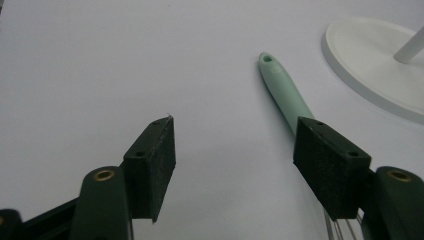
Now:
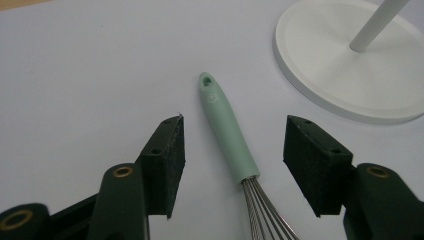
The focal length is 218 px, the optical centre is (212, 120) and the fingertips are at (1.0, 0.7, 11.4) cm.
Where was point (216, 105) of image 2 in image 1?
[279, 75]
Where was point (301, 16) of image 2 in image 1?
[348, 28]
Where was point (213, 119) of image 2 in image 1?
[276, 87]
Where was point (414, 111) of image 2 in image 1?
out of view
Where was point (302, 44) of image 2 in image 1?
[350, 49]
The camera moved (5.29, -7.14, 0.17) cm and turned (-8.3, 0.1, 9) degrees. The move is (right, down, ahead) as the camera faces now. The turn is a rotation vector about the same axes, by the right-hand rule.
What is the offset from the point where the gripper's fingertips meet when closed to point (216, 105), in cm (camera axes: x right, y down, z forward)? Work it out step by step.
Match in image 1: (279, 75)
Lens distortion: small
With the camera's turn undone = (279, 75) rotated by (8.3, -0.1, -9) degrees = (271, 30)
Parallax in y = 30 - 105 = -75 px
Pixels from centre = 30 - 120 = -90 px
Depth = (focal length * move down - pixels from centre * move ahead) / parallax = (218 * (-7.14) - (-90) * 0.17) / (-75) = (-1556.52 - (-15.3)) / (-75) = -1541.22 / (-75) = 20.5 cm
Right of the camera = (x - centre x) * depth / focal length = (216 - 212) * 20.5 / 218 = 0.4 cm
Down from the camera = (y - centre y) * depth / focal length = (105 - 120) * 20.5 / 218 = -1.4 cm
From the fingertips = (right, down, depth) - fingertips = (0.4, -1.4, 20.5) - (1.0, 0.7, 11.4) = (-0.6, -2.1, 9.1) cm
Between the fingers? no
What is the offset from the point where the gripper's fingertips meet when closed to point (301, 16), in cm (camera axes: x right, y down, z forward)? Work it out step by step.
Match in image 1: (348, 28)
Lens distortion: small
With the camera's turn undone = (348, 28) rotated by (8.3, -0.1, -9) degrees = (339, -34)
Parallax in y = -34 - 16 = -50 px
Pixels from centre = -34 - 120 = -154 px
Depth = (focal length * move down - pixels from centre * move ahead) / parallax = (218 * (-7.14) - (-154) * 0.17) / (-50) = (-1556.52 - (-26.18)) / (-50) = -1530.34 / (-50) = 30.6 cm
Right of the camera: about 12.7 cm
Down from the camera: about -14.7 cm
From the fingertips = (right, down, depth) - fingertips = (12.7, -14.7, 30.6) - (1.0, 0.7, 11.4) = (11.7, -15.4, 19.2) cm
Between the fingers? no
